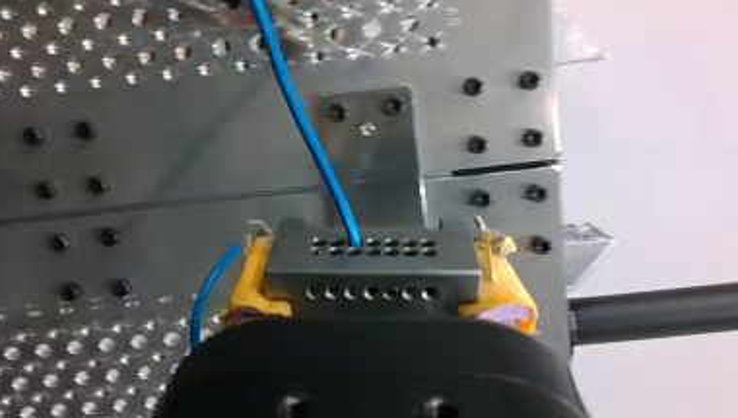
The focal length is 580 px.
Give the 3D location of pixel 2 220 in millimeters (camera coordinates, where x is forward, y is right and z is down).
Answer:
(350, -217, 7)

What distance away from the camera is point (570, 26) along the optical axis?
0.340 metres

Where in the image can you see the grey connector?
[371, 271]

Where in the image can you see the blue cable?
[296,107]

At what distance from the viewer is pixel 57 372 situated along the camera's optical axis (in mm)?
358

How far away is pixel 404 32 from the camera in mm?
333

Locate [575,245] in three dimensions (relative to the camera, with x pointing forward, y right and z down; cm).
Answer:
(36.3, 12.9, 2.3)

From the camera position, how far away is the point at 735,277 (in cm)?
37.8

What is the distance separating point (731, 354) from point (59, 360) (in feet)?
1.435

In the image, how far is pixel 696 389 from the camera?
39.8 cm

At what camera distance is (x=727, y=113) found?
1.165ft

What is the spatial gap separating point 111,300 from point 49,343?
1.93 inches

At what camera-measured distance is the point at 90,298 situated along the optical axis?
349 mm

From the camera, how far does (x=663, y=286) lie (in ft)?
1.249

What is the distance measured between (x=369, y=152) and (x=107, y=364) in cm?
20.4

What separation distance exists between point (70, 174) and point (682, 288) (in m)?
0.386
